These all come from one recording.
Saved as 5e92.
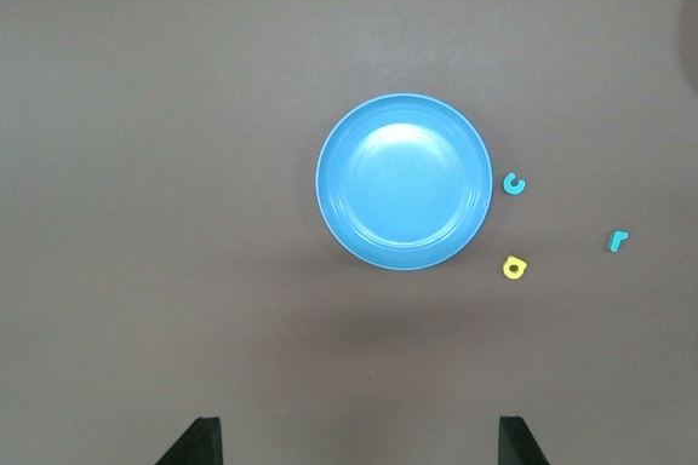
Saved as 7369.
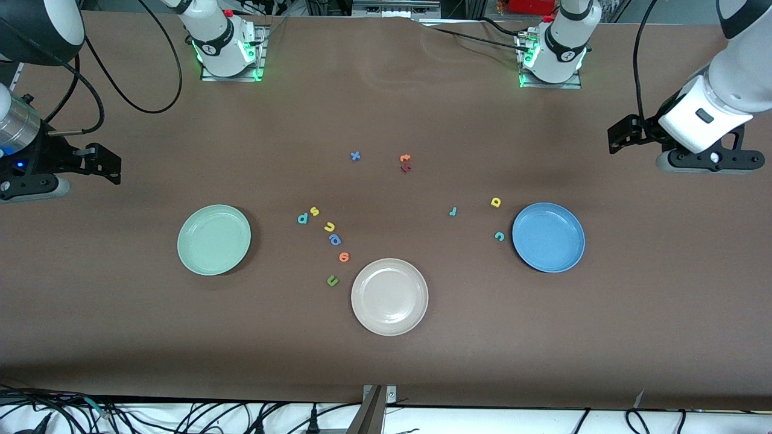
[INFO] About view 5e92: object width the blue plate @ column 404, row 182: 20 cm
